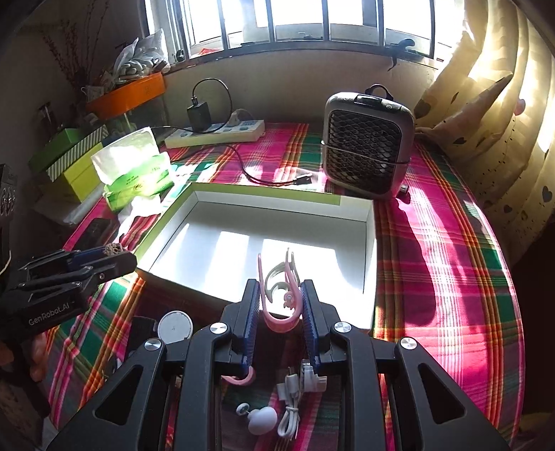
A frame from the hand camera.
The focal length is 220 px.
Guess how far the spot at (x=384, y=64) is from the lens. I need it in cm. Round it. 38 centimetres
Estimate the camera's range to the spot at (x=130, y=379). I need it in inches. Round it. 2 inches
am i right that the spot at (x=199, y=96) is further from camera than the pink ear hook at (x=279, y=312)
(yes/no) yes
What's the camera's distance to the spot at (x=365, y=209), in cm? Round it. 24 centimetres
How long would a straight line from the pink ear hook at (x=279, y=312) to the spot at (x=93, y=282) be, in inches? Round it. 5 inches
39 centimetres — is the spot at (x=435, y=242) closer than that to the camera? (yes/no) yes
